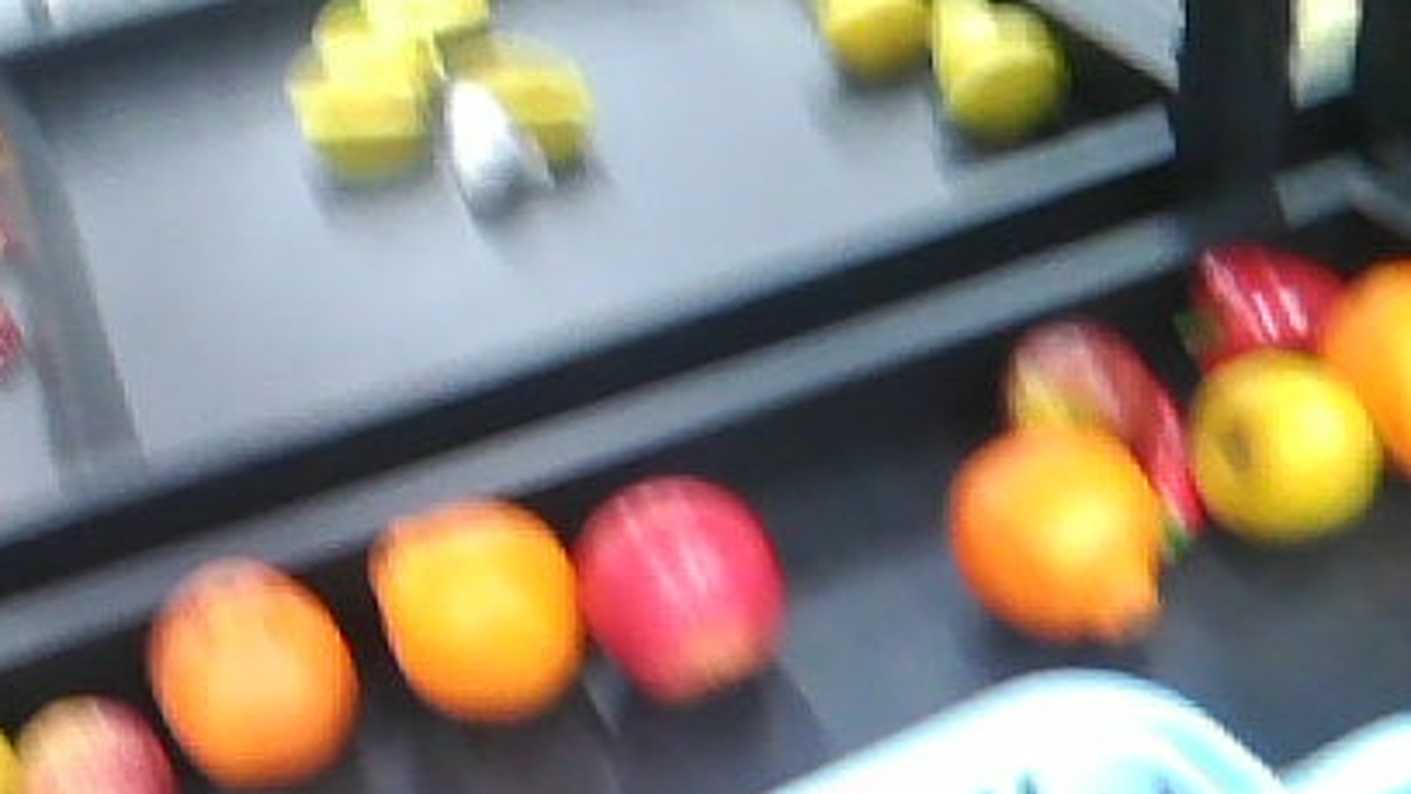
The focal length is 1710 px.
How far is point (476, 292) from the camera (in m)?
1.142
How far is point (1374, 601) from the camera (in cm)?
80.8
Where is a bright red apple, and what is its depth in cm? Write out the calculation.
Location: (677, 566)
Edges: (586, 618), (773, 556)
Span in the image = sqrt((773 - 586)^2 + (618 - 556)^2) = 197 px
Real span: about 9.2 cm
Depth = focal length * real span / span in the image = 1710 * 9.2 / 197 = 79.9 cm
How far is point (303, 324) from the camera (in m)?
1.149
